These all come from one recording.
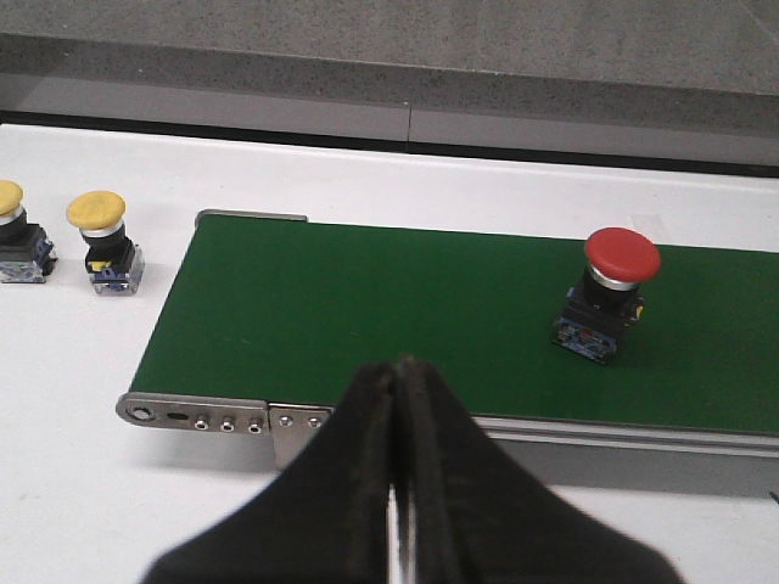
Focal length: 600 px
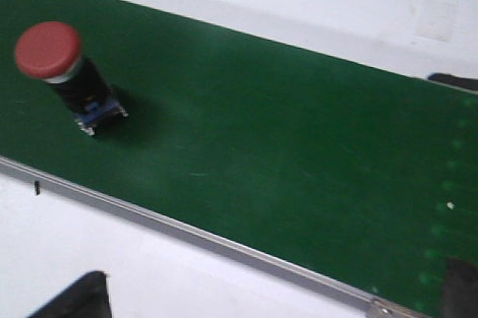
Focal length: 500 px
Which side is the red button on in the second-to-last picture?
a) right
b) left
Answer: a)
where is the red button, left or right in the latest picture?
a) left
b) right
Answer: a)
